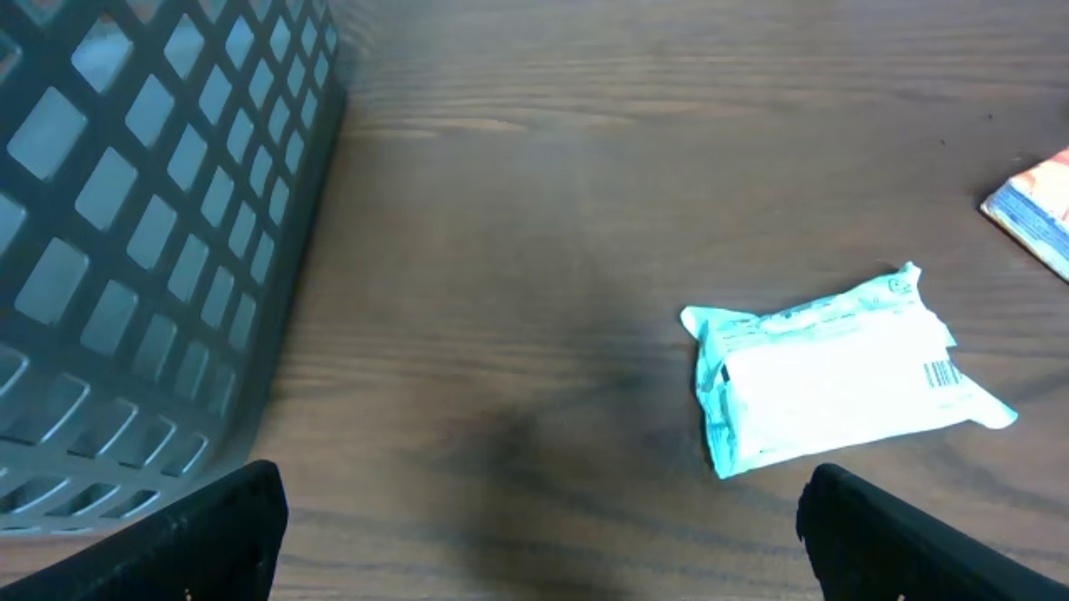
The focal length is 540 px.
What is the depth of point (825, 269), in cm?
28.9
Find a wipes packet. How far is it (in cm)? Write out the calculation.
Position in the image: (829, 374)
Endpoints: (697, 397), (951, 346)
Span in the image = √((951 − 697)² + (397 − 346)²) = 259 px
Real span ≈ 11.2 cm
Distance from the camera = focal length × real span ÷ span in the image = 540 × 11.2 ÷ 259 = 23.4 cm
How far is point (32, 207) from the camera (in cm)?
14.6
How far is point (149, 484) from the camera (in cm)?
19.6
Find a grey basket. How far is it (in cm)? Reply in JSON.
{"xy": [172, 97], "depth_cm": 19.9}
